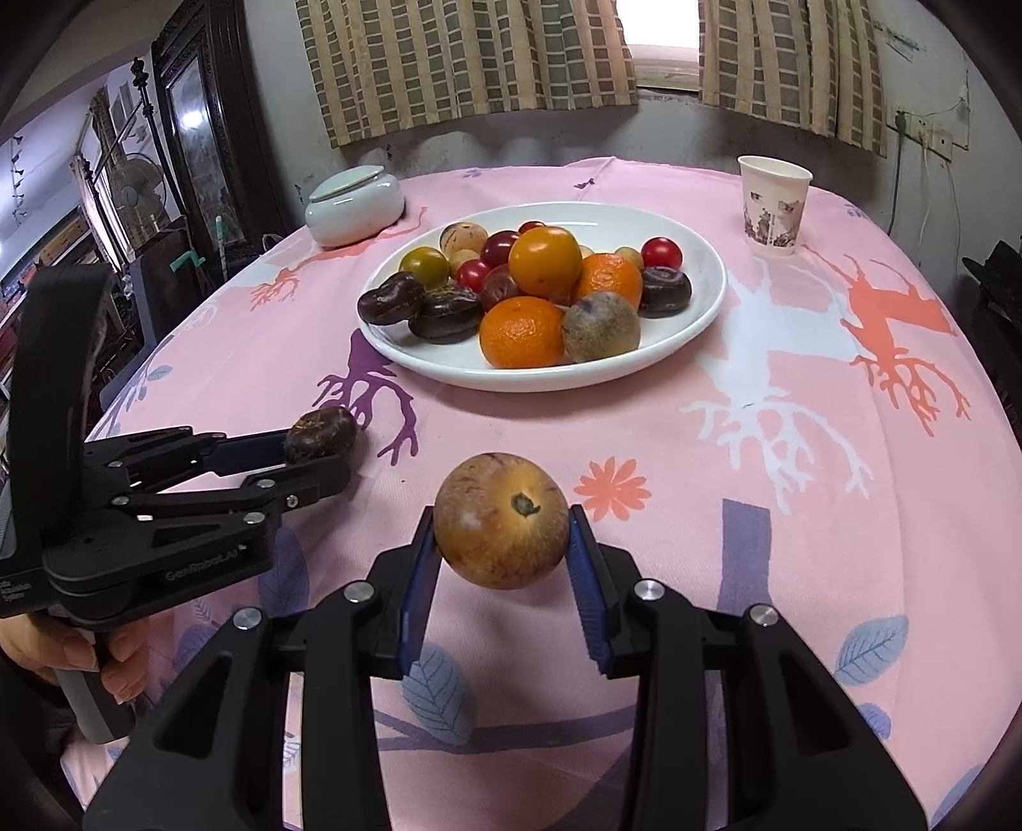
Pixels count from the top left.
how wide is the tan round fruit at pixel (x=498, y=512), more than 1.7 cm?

yes

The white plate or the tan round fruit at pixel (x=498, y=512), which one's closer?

The tan round fruit, I think.

